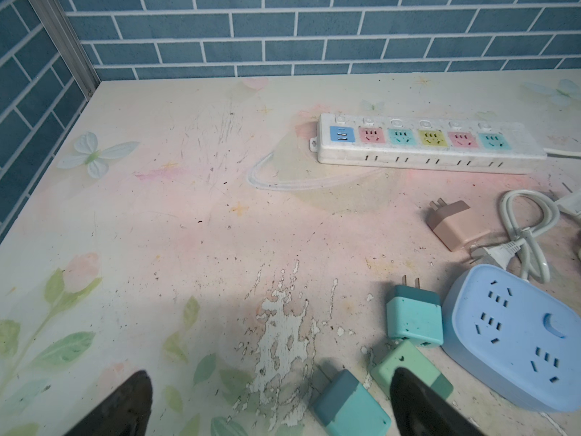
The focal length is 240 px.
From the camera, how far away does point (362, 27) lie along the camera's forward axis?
511 millimetres

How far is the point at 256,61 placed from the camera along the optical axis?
1.723 ft

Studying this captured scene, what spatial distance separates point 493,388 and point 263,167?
0.328m

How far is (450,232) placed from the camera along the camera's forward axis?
0.289 metres

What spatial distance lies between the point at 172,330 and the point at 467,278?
0.289 meters

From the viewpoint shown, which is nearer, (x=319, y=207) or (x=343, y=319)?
(x=343, y=319)

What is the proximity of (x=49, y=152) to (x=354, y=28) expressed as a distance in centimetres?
61.0

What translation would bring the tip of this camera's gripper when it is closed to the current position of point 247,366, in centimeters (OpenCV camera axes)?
(-3.2, 7.0, 12.0)

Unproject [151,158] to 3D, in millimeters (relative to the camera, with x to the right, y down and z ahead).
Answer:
(-215, -84, 363)

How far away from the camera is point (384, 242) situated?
0.977 feet

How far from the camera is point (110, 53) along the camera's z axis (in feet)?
1.600

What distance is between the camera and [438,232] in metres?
0.302

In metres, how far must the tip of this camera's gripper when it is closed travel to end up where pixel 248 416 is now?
0.142

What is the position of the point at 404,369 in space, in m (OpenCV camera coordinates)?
(0.041, 0.052, 0.089)

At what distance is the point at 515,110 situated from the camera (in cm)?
47.8

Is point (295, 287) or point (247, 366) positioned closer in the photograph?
point (247, 366)

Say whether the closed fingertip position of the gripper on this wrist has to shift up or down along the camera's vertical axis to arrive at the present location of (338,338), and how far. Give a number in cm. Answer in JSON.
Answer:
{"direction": "down", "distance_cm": 5.2}

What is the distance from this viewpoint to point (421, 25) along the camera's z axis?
1.720 feet

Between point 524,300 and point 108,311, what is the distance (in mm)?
400

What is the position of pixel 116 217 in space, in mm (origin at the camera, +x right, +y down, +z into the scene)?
(-226, 0, 298)

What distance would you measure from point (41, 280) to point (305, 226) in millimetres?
303

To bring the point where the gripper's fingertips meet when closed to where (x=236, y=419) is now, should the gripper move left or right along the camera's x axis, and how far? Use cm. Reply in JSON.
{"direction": "left", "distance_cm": 3.6}

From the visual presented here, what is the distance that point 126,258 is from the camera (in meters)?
0.265

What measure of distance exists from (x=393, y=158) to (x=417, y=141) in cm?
3.8

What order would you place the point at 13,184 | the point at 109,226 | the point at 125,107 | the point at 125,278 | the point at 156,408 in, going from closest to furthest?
the point at 156,408 < the point at 125,278 < the point at 109,226 < the point at 13,184 < the point at 125,107

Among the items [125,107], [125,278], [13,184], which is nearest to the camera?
[125,278]

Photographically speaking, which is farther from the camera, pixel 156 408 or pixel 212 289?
pixel 212 289
